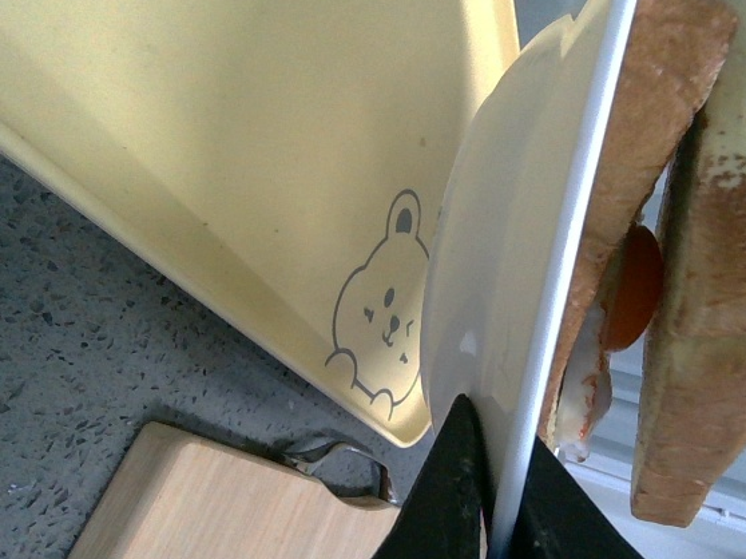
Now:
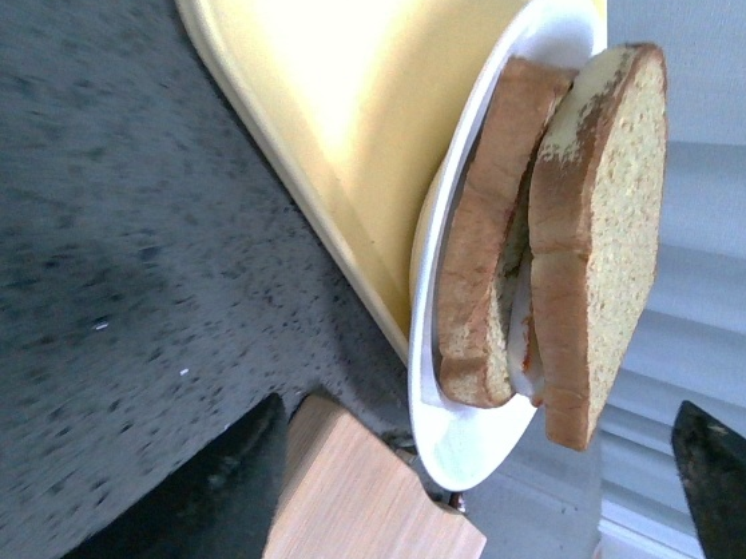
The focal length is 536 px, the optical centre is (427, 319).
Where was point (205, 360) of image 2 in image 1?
out of view
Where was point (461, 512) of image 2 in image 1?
[392, 504]
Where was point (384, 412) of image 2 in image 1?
[271, 418]
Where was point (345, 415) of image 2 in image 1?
[191, 445]
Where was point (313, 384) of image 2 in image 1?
[152, 408]
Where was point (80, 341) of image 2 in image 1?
out of view
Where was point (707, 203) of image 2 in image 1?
hidden
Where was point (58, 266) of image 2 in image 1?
out of view
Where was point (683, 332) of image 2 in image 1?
hidden
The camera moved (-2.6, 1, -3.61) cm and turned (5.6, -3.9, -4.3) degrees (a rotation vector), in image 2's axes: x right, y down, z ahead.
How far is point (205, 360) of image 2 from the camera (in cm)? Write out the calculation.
In image 1: out of view, so can't triangulate
Depth ≈ 13.6 cm
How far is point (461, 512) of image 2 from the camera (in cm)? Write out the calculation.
In image 1: (392, 504)
Lens distortion: small
Corrected for the turn = (392, 504) rotated by (-5.6, 3.9, 4.3) degrees = (412, 562)
Parallax in y = 562 − 512 = 50 px
Pixels from centre = 562 − 319 = 243 px
Depth = (focal length × move down − pixels from centre × move ahead) / parallax = (536 × 1 − 243 × (-3.61)) / 50 = (536 − (-877.23)) / 50 = 1413.23 / 50 = 28.3 cm
